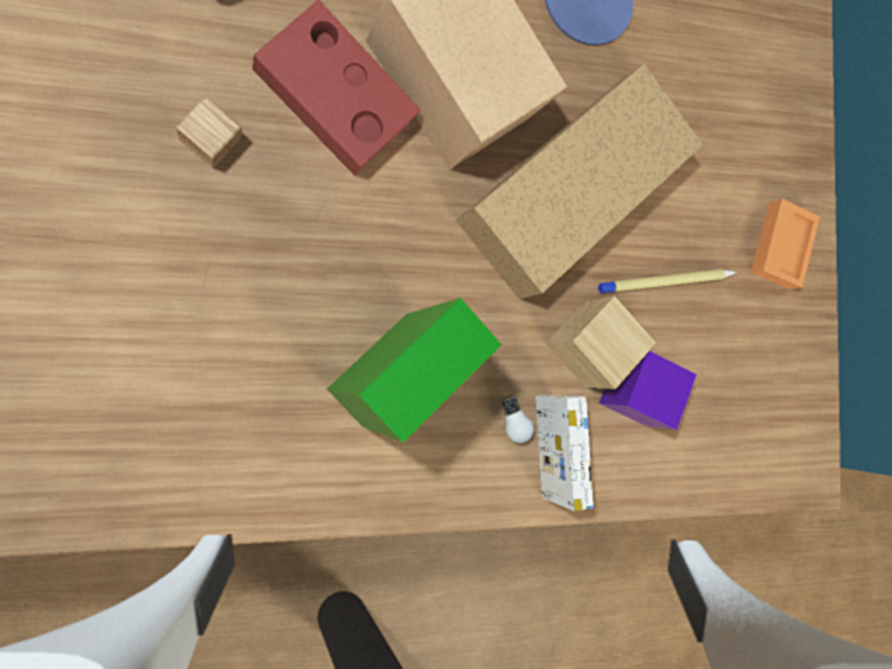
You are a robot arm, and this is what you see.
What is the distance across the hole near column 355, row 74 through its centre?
2 cm
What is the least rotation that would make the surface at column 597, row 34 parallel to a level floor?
0 deg
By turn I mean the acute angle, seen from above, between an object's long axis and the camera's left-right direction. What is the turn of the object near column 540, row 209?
41 deg
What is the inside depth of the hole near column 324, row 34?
2 cm
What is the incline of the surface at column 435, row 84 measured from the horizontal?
89 deg
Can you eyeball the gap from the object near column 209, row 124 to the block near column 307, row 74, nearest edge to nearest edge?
5 cm
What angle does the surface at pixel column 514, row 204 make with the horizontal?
0 deg
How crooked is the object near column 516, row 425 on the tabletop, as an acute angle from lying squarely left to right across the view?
68 deg
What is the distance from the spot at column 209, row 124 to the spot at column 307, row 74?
8 cm
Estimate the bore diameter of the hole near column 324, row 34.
2 cm
